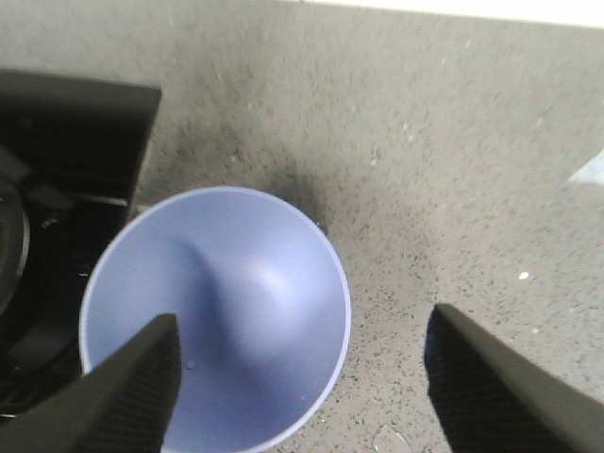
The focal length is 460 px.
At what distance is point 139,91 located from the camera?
393mm

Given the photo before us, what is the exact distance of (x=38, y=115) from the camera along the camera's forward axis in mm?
387

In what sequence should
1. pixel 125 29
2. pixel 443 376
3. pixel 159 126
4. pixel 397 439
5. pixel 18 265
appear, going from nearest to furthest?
pixel 443 376
pixel 397 439
pixel 18 265
pixel 159 126
pixel 125 29

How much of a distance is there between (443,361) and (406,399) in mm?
224

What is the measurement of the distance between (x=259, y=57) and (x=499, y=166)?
0.728 feet

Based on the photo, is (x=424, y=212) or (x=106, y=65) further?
(x=106, y=65)

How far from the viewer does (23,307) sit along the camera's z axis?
33.1 centimetres

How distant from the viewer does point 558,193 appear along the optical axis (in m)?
0.355

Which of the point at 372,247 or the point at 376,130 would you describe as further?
the point at 376,130

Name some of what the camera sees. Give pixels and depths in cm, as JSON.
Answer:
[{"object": "light blue bowl", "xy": [246, 312], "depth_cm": 31.8}]

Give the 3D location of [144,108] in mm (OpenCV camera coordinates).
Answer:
(-134, -91, 388)

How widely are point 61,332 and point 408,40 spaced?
0.361 m

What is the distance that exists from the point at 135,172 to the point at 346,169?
16.8 centimetres

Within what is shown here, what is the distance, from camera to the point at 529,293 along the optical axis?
0.329 meters

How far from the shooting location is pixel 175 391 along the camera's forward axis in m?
0.106

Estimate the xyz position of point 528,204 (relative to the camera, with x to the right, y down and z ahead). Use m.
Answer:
(0.168, -0.009, 0.352)

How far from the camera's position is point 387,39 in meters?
0.409

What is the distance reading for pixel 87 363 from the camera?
0.250 metres
